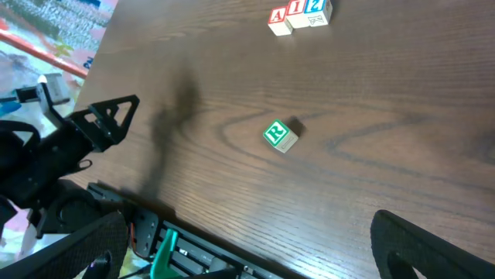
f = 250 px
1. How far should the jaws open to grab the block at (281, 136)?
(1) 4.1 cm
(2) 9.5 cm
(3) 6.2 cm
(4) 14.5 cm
(1) 4.1 cm
